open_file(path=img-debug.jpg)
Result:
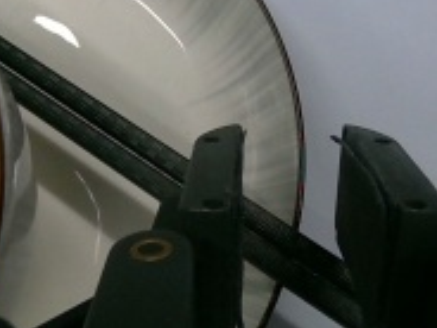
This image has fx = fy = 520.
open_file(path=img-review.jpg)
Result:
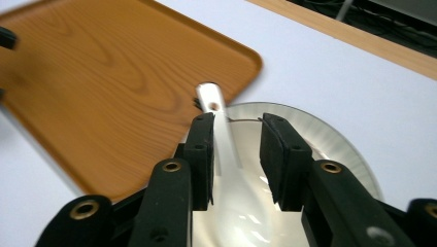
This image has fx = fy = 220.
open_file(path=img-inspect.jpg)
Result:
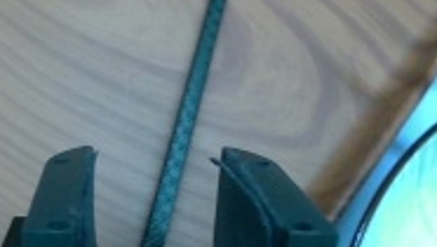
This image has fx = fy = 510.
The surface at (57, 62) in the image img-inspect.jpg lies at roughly 5.7 in from the camera.
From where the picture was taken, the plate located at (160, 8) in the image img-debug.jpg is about 6.0 in away.
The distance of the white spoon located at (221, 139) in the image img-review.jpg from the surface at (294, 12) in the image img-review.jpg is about 14.2 in.
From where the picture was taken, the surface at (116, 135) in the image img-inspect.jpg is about 5.4 in away.
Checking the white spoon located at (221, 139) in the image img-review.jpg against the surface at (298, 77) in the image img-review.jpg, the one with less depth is the white spoon located at (221, 139) in the image img-review.jpg.
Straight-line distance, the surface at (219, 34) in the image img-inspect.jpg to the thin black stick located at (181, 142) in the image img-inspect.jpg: 1.5 in.
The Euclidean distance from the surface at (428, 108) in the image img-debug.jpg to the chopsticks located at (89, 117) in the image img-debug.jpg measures 4.3 in.
